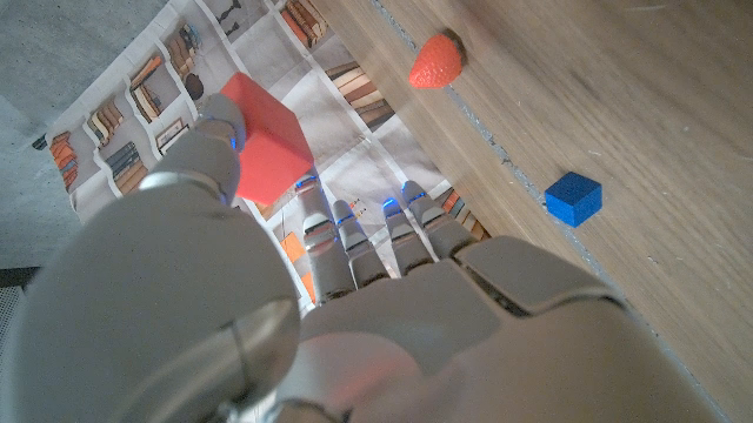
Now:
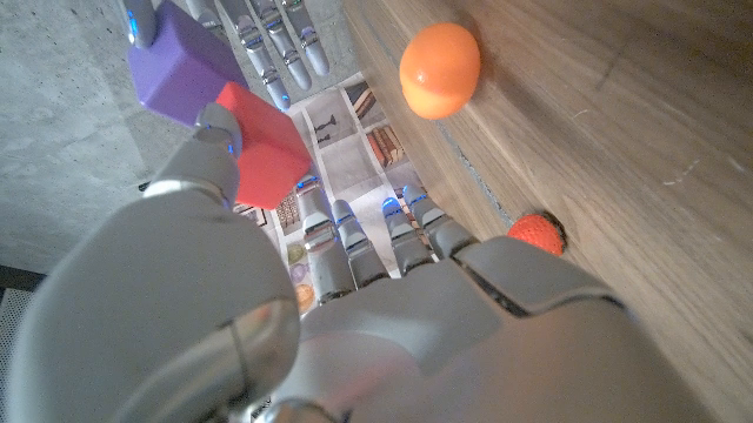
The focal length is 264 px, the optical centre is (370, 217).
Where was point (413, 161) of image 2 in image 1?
[337, 31]
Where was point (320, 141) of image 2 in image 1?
[229, 34]
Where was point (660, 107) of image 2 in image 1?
out of view
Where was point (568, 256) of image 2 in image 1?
[470, 70]
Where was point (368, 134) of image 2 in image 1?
[282, 11]
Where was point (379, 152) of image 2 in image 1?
[299, 30]
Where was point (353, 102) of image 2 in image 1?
out of view
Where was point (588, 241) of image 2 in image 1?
[478, 43]
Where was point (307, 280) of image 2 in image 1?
hidden
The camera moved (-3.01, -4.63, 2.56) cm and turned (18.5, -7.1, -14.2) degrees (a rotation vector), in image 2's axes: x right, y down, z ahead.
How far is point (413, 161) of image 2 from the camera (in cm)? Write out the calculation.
Match in image 1: (337, 31)
Lens distortion: small, but non-square pixels can throw off triangulation
Depth by eye ≈ 64.7 cm
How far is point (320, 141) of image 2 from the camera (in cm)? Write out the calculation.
Match in image 1: (229, 34)
Lens distortion: small, but non-square pixels can throw off triangulation
Depth by eye ≈ 83.2 cm
